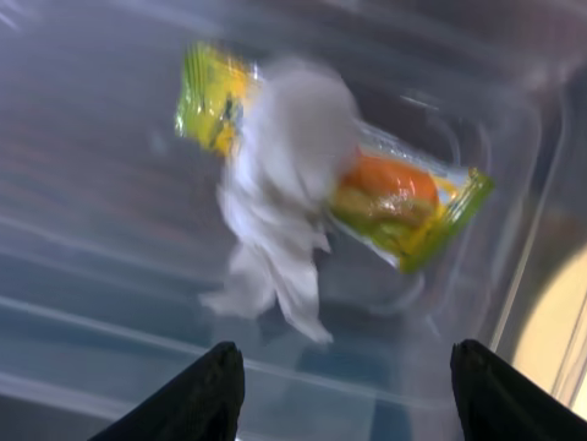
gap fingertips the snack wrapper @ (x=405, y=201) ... 8.4 centimeters
